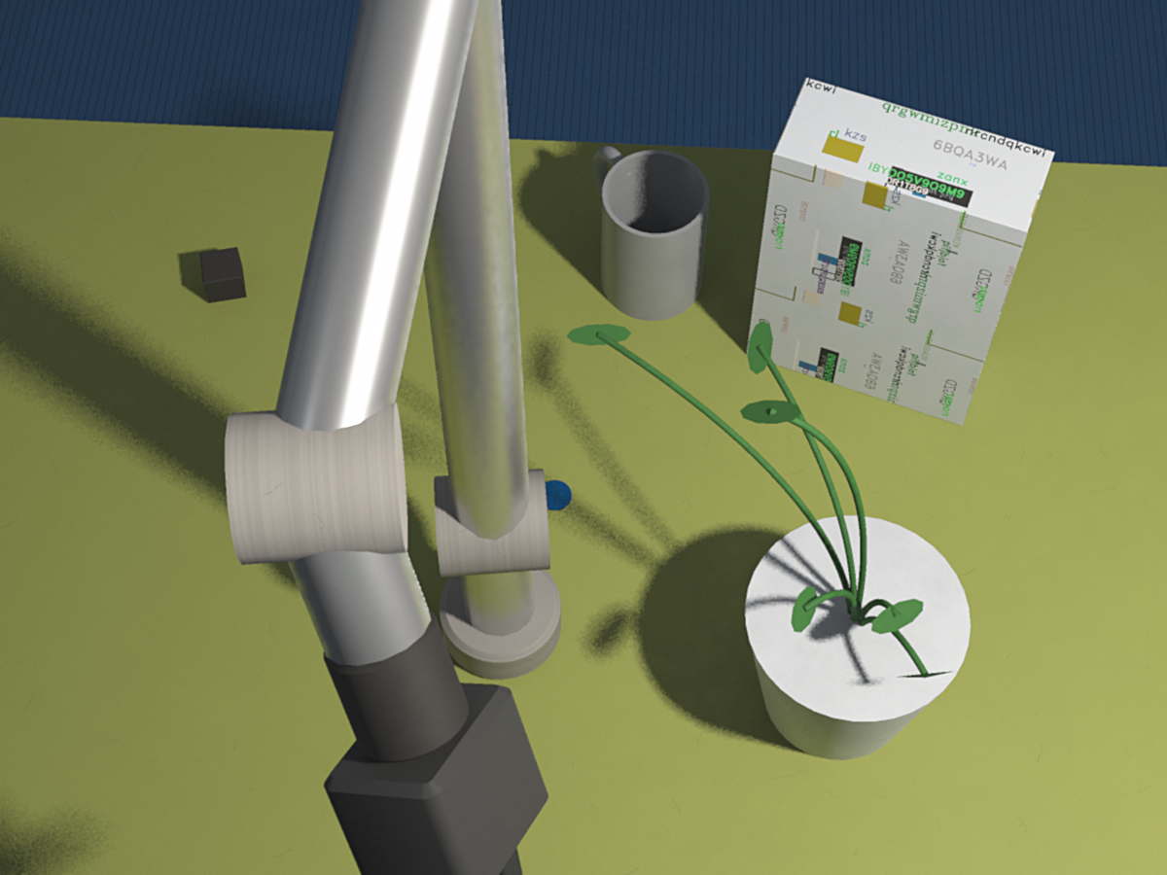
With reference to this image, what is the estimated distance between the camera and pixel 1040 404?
4.443 ft

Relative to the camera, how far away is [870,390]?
1.351 metres

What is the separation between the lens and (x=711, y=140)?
2.590 metres

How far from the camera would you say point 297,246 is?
1.418m

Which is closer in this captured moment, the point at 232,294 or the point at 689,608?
the point at 689,608

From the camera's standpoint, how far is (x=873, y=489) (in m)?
1.323

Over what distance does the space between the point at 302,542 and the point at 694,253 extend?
638mm

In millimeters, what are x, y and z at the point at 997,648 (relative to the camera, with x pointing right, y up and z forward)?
(262, -134, 1268)

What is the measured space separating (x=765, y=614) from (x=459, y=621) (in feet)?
0.661

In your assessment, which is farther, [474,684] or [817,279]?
[817,279]

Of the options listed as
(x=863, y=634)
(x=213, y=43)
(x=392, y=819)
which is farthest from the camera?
(x=213, y=43)

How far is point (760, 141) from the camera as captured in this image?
101.95 inches

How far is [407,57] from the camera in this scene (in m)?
0.746

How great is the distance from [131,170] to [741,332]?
45.7 cm

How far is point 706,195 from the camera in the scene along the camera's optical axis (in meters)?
1.315

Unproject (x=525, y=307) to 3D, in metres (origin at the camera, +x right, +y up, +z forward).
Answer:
(-0.040, 0.090, 1.393)

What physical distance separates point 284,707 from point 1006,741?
0.448 m
